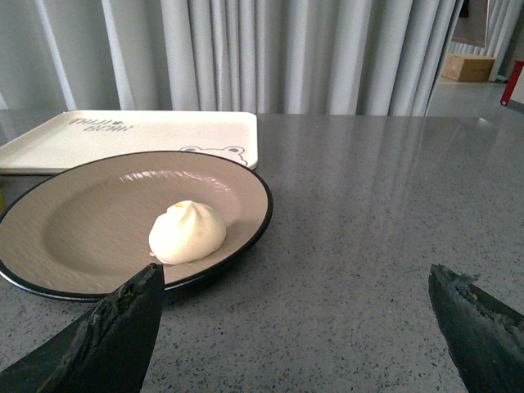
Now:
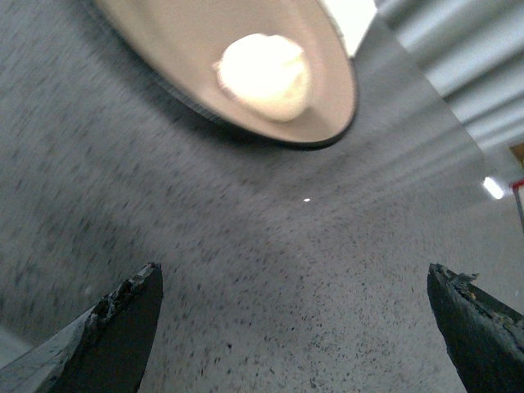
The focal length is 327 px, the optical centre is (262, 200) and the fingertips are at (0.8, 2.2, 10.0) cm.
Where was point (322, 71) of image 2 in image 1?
[231, 192]
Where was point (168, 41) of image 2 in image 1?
[112, 269]
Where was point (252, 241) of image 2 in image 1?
[267, 346]
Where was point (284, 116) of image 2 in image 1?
[215, 244]
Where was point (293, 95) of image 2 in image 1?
[204, 229]
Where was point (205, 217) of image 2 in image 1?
[217, 359]
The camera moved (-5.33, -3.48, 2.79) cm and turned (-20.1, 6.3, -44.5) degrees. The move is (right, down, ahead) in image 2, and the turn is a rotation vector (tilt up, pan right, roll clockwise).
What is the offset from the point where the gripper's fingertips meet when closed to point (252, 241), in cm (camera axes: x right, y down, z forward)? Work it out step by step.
In image 1: (267, 346)
Lens distortion: small
Without the rotation = (267, 346) rotated by (20.1, -6.3, 44.5) degrees = (178, 186)
Disparity in x = 178 - 252 = -74 px
Pixels from centre = 178 - 262 = -84 px
Depth = (focal length · move right - pixels from centre · move ahead) / disparity = (327 · (-5.33) - (-84) · 2.79) / (-74) = (-1742.91 - (-234.36)) / (-74) = -1508.55 / (-74) = 20.4 cm
Right of the camera = (x - centre x) · depth / focal length = (252 - 262) · 20.4 / 327 = -0.6 cm
Down from the camera = (y - centre y) · depth / focal length = (241 - 200) · 20.4 / 327 = 2.6 cm
Offset = (right, down, depth) - fingertips = (-0.6, 2.6, 20.4) - (0.8, 2.2, 10.0) = (-1.4, 0.4, 10.4) cm
Between the fingers? no
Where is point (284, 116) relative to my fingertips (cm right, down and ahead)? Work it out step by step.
In image 1: (215, 244)
Lens distortion: small
Without the rotation = (215, 244) rotated by (20.1, -6.3, 44.5) degrees = (204, 76)
Disparity in x = 204 - 284 = -80 px
Pixels from centre = 204 - 262 = -58 px
Depth = (focal length · move right - pixels from centre · move ahead) / disparity = (327 · (-5.33) - (-58) · 2.79) / (-80) = (-1742.91 - (-161.82)) / (-80) = -1581.09 / (-80) = 19.8 cm
Right of the camera = (x - centre x) · depth / focal length = (284 - 262) · 19.8 / 327 = 1.3 cm
Down from the camera = (y - centre y) · depth / focal length = (116 - 200) · 19.8 / 327 = -5.1 cm
Offset = (right, down, depth) - fingertips = (1.3, -5.1, 19.8) - (0.8, 2.2, 10.0) = (0.5, -7.3, 9.8) cm
Between the fingers? no
